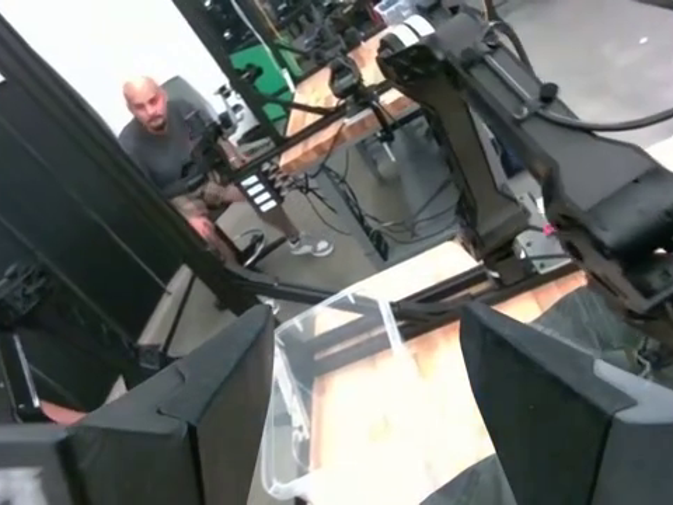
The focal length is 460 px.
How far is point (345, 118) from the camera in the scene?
1649mm

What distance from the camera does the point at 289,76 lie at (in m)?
2.487

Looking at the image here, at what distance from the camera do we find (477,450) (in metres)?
0.536

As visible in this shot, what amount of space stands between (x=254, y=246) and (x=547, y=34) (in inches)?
106.31

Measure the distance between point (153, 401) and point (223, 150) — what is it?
6.277 feet

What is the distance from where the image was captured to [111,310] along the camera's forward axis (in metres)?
3.111

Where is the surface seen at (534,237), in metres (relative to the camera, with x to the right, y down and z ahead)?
(0.296, -0.022, 0.682)

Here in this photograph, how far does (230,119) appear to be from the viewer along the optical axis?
192.9cm

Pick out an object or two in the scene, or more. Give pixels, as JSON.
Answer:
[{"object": "person", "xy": [167, 133]}]

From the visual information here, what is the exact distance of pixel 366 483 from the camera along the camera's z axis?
58.2 cm

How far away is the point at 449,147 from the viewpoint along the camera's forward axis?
0.515 meters

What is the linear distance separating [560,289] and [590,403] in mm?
636

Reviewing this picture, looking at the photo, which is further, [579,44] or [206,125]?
[579,44]

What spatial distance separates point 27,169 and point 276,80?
1.731m

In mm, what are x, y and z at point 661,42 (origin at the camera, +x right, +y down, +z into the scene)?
(1811, -1169, 2524)

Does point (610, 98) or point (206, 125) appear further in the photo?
point (610, 98)

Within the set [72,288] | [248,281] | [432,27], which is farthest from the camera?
[72,288]

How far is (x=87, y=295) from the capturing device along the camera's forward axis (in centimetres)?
299.9
